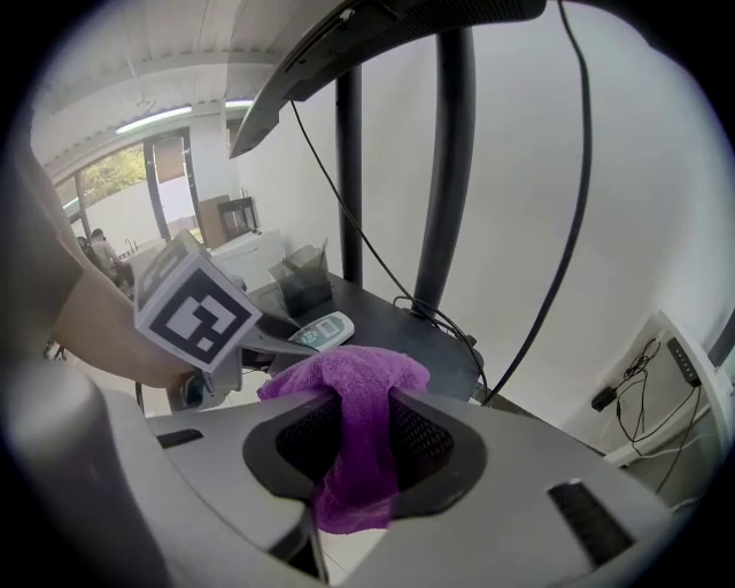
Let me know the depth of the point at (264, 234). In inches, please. Looks like 54.3 in.
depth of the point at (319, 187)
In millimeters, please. Around 1021 mm.
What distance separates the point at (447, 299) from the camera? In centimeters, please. Somewhere near 73.0 cm.
